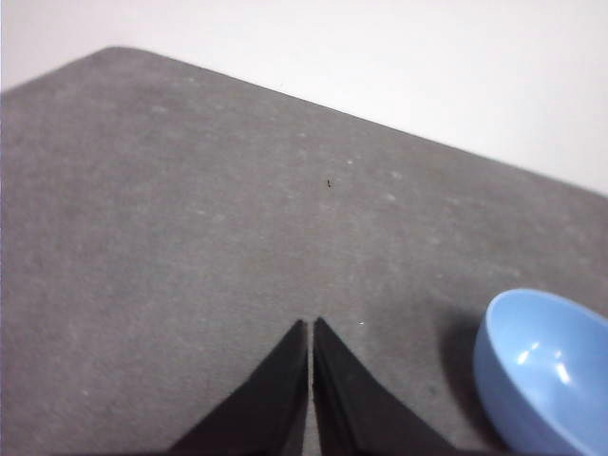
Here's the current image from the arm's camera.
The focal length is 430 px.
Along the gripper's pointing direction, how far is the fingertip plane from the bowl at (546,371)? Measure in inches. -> 5.9 inches.
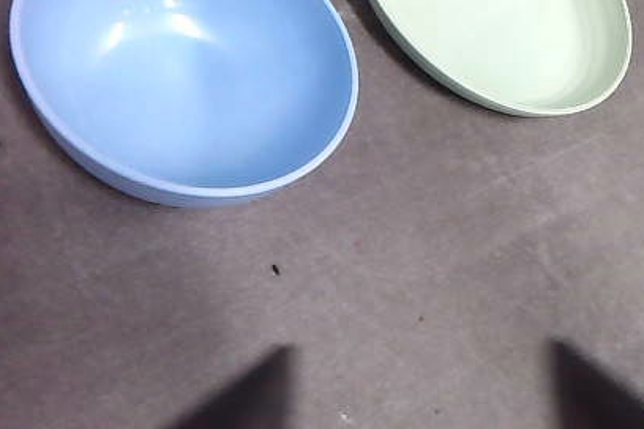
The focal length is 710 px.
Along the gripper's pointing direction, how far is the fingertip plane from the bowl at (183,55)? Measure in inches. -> 9.3 inches.
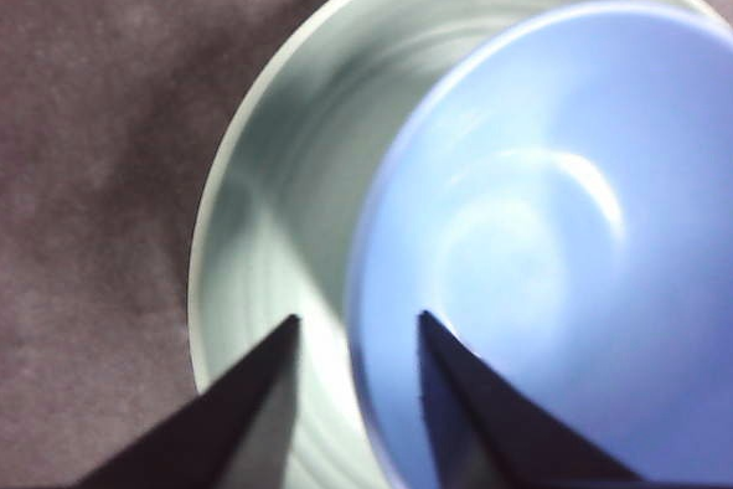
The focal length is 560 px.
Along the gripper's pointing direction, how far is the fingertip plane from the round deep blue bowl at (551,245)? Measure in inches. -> 2.4 inches.
